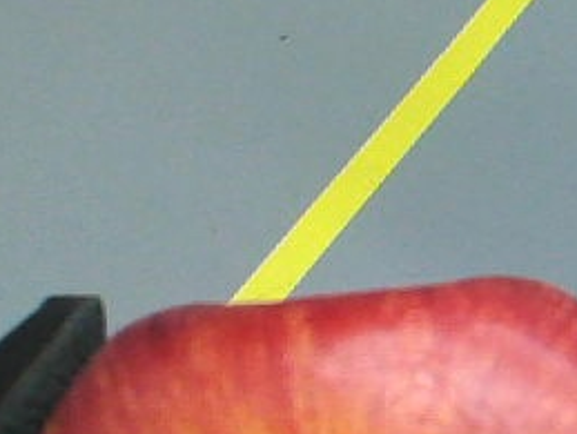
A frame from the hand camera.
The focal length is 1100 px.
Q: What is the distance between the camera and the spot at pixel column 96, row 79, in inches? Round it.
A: About 62 inches
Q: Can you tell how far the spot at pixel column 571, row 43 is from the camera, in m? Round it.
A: About 1.46 meters
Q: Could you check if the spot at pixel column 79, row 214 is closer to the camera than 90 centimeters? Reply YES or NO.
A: NO
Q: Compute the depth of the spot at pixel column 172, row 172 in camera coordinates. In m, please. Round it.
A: About 1.45 meters
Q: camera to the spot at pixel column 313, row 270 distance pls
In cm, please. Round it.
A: About 133 centimeters
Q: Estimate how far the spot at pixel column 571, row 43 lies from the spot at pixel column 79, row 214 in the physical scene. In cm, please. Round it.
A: About 69 centimeters
